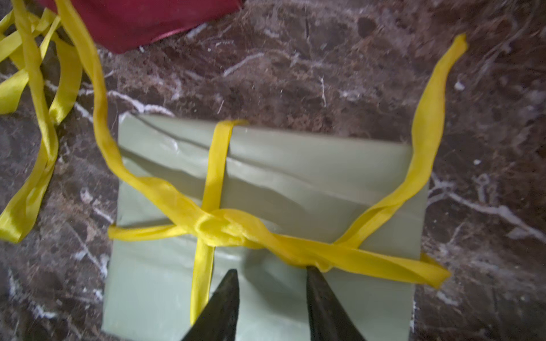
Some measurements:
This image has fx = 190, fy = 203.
Question: Give me the depth of the spot at pixel (x=458, y=119). No need to be exact.
Answer: 151mm.

Question: Which lies at a shorter distance from the camera: the spot at pixel (x=385, y=97) or the spot at pixel (x=352, y=283)?
Answer: The spot at pixel (x=352, y=283).

Question: what depth is the olive green box at (x=296, y=165) at
No need to be exact.
Answer: 101mm.

